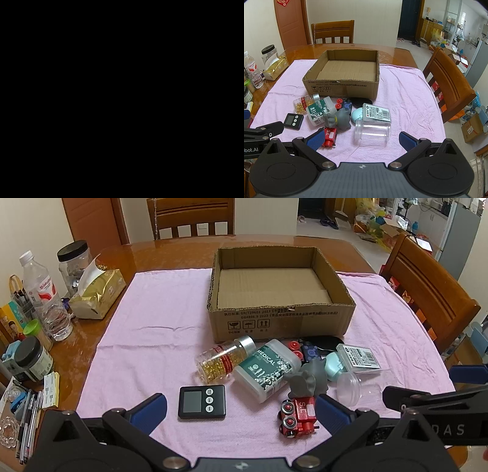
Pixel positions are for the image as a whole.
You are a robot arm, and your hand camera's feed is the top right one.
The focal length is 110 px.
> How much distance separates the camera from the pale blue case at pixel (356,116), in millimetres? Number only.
322
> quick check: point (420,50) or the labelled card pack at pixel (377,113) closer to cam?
labelled card pack at pixel (377,113)
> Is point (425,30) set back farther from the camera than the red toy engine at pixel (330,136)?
yes
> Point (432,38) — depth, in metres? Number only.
2.875
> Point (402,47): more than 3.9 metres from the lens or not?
no
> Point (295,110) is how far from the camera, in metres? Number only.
0.317
